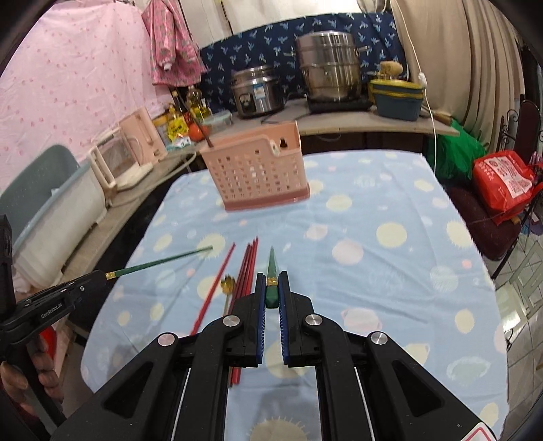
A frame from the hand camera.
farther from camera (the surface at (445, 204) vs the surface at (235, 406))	the surface at (445, 204)
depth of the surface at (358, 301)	23.8 cm
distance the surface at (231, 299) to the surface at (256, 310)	21.5 cm
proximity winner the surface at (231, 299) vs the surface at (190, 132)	the surface at (231, 299)
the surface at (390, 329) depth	19.8 cm
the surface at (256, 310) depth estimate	8.5 cm
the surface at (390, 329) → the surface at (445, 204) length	28.1 cm
